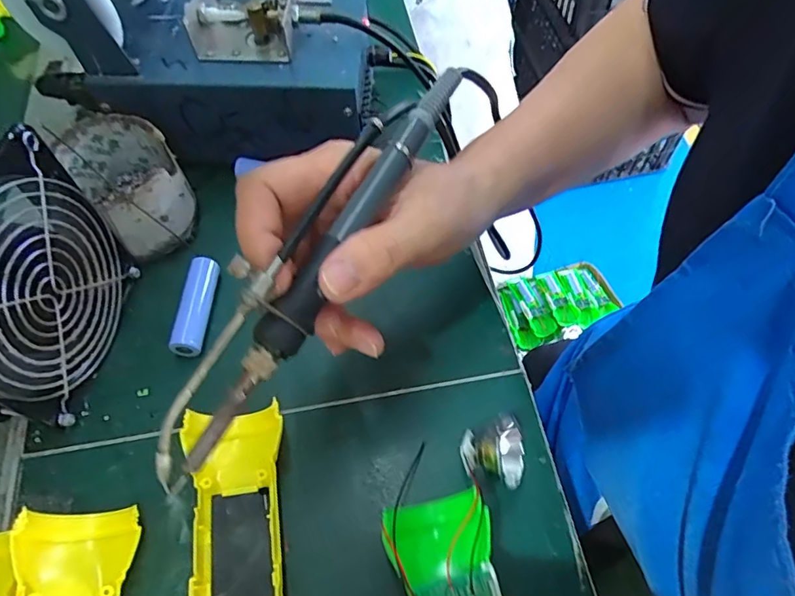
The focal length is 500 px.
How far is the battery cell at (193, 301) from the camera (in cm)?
31.8
